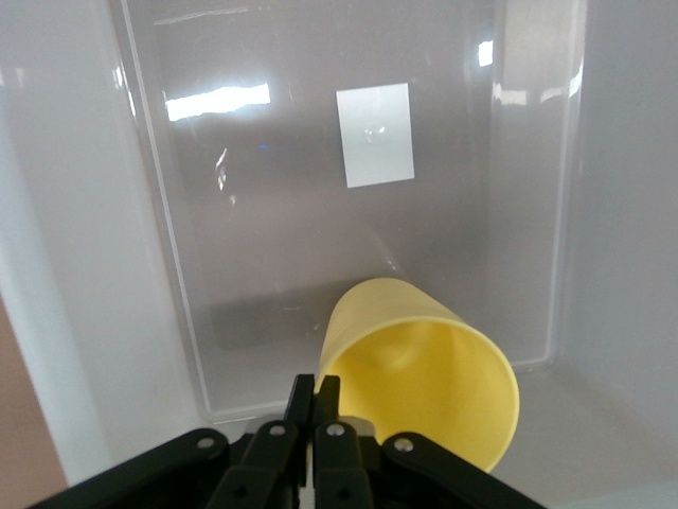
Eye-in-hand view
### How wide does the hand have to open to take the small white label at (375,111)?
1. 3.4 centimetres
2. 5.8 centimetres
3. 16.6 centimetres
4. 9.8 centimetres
1. 3.4 centimetres

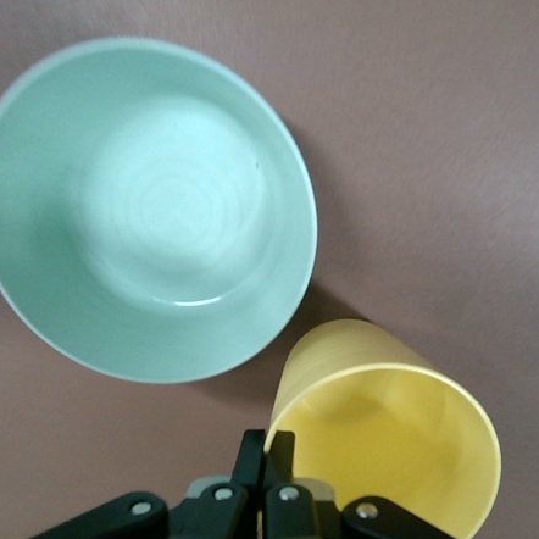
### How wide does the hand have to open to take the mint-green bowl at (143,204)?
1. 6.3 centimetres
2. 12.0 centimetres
2. 12.0 centimetres

